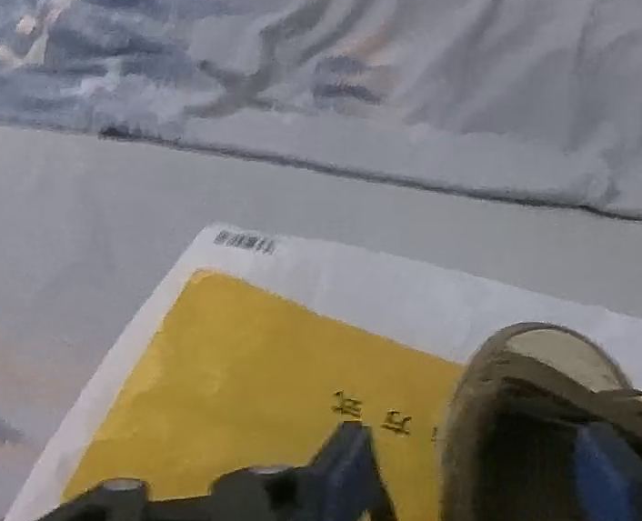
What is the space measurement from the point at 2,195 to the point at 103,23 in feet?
1.16

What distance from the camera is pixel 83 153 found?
50.3cm

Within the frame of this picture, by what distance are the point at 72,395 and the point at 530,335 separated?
0.21m

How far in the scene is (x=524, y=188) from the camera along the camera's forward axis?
605 mm

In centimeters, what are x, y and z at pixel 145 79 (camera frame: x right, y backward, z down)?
(-17.9, -64.5, -17.6)

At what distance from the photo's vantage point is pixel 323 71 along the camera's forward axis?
0.73 meters

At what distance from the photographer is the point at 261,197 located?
1.615 feet

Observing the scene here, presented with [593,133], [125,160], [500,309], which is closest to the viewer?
[500,309]

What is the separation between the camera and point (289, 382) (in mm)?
291

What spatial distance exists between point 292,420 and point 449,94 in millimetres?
556

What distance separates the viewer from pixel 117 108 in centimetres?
57.2

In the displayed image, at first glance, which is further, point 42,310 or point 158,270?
point 158,270

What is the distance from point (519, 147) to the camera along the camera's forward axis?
714 millimetres

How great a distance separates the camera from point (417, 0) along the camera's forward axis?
31.37 inches

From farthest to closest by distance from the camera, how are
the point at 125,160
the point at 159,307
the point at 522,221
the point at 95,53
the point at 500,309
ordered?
the point at 95,53
the point at 522,221
the point at 125,160
the point at 500,309
the point at 159,307

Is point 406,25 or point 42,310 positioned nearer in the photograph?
point 42,310

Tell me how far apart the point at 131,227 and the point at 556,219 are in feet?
1.20

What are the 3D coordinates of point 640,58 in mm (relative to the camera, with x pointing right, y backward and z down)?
(408, -791, -270)

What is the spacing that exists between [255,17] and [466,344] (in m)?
0.52

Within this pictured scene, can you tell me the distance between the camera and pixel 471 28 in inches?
30.70

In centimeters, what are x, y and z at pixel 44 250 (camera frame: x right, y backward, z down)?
(-16.4, -37.6, -0.6)

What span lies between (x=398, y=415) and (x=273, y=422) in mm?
62

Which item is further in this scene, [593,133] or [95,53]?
[593,133]
